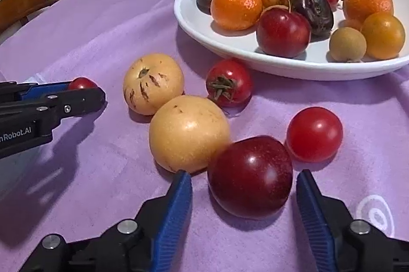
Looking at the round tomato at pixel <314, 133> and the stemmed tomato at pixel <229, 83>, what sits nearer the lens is the round tomato.
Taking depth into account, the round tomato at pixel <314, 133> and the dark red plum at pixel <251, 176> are 0.04 meters apart.
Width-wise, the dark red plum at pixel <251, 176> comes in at 0.04 meters.
